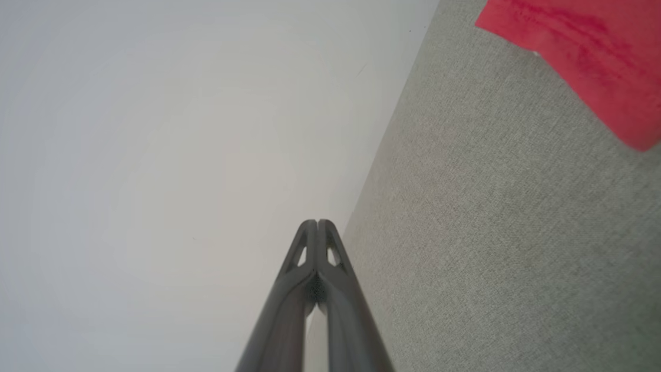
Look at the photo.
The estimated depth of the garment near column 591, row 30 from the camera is 4.6in.
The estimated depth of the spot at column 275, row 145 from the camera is 23.5in.
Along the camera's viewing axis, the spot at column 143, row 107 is 20.0in out.
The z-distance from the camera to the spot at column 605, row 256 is 4.9in.
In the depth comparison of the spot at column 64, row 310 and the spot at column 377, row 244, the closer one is the spot at column 377, row 244.
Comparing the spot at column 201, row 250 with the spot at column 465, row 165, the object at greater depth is the spot at column 201, row 250.
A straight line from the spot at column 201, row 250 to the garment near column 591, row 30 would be 28.7in long.
